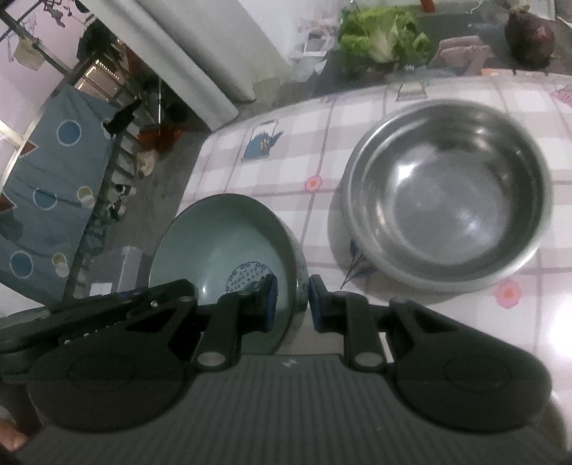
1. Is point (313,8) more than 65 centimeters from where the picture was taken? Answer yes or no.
Yes.
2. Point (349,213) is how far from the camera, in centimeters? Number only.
20
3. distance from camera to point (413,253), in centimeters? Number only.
20
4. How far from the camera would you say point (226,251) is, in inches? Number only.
8
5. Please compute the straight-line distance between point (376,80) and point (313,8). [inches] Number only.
63
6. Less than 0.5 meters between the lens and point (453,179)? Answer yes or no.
Yes.
